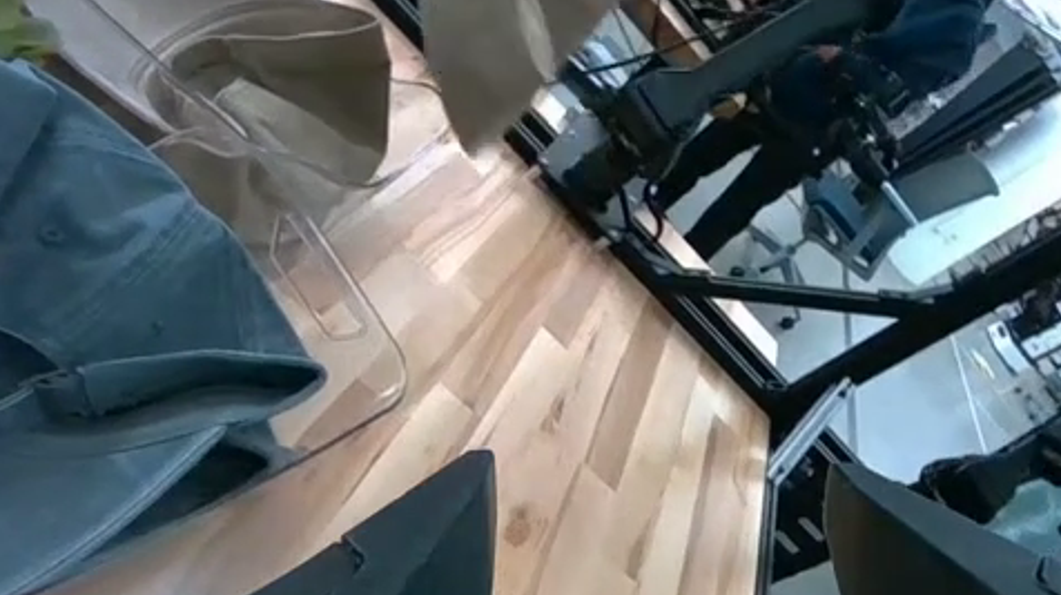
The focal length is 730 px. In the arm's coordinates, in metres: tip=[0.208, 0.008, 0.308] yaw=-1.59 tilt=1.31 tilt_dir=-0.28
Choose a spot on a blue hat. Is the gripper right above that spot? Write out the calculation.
Blue hat: at (61, 299)
Where the gripper would land: below the picture
Error right in the picture ≈ -0.119 m
Error up in the picture ≈ 0.172 m
Picture right, in the arm's axes = (cos(yaw), sin(yaw)) = (cos(-1.59), sin(-1.59)) = (-0.019, -1.000)
Picture up, in the arm's axes = (-sin(yaw), cos(yaw)) = (1.000, -0.019)
Move = error right * picture right + error up * picture up = -0.119 * (-0.019, -1.000) + 0.172 * (1.000, -0.019) = (0.174, 0.116) m
New position = tip + move = (0.208, 0.008) + (0.174, 0.116) = (0.382, 0.124) m
Distance to move = sqrt(0.174^2 + 0.116^2) = 0.209 m
Lined up (within 0.02 m)? 0.209 >= 0.02, so no
